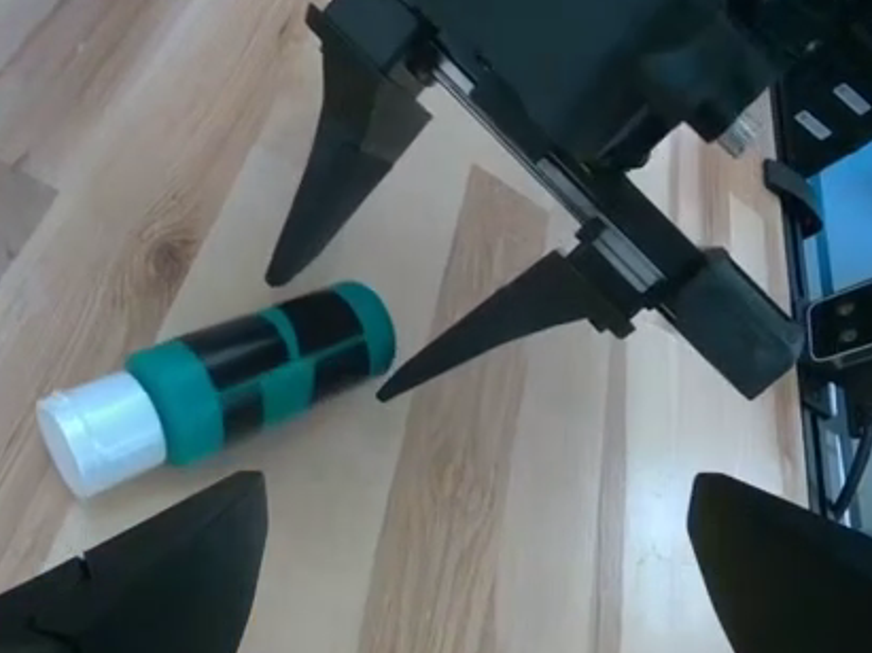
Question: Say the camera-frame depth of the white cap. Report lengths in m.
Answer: 0.167

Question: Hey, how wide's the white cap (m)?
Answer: 0.026

